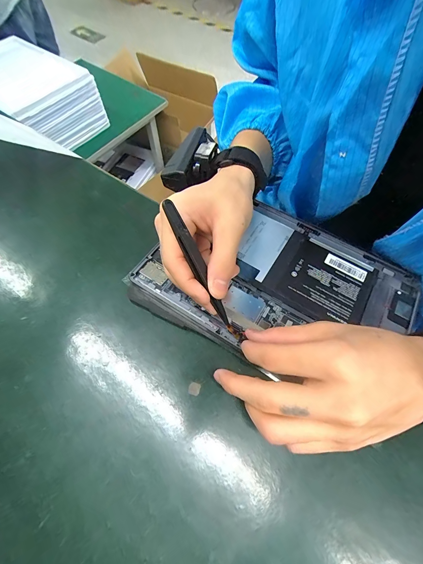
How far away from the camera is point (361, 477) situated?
0.205 meters

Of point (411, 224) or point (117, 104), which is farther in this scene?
point (117, 104)

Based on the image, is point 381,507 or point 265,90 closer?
point 381,507

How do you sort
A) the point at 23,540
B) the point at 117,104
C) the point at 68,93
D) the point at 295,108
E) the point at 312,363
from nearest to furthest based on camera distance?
the point at 312,363, the point at 23,540, the point at 295,108, the point at 68,93, the point at 117,104

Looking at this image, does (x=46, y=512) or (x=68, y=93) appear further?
(x=68, y=93)

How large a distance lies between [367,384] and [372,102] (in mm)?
187

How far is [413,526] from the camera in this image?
19.2cm

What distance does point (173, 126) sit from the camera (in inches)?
36.22

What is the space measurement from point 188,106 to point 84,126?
0.545 metres

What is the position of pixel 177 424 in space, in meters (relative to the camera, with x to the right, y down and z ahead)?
(-0.029, 0.120, 0.223)

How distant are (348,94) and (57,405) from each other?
33.4 centimetres

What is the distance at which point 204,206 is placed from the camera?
0.213 m

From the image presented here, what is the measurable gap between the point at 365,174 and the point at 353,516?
26.6 cm

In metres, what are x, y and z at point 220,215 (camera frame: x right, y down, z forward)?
(0.007, -0.054, 0.213)

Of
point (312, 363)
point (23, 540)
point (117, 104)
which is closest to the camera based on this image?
point (312, 363)

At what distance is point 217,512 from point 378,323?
0.212m

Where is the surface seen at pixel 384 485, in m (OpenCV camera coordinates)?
(0.134, 0.157, 0.203)

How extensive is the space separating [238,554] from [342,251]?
0.914ft

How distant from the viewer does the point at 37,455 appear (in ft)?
0.685

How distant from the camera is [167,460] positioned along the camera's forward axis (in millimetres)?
211

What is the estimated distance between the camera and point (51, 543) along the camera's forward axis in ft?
0.603

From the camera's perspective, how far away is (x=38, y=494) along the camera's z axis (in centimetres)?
19.8

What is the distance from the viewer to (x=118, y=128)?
2.527ft
